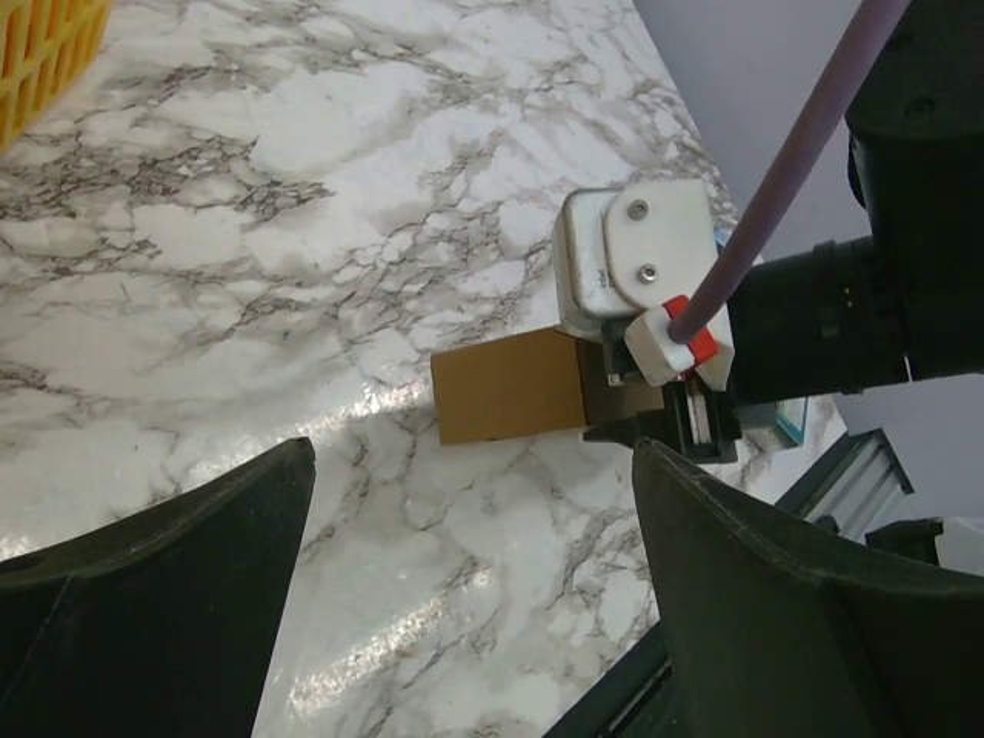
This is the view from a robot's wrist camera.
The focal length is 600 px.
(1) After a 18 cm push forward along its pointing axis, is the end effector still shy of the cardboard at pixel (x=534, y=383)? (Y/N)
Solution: N
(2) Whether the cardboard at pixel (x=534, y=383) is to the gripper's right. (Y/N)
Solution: Y
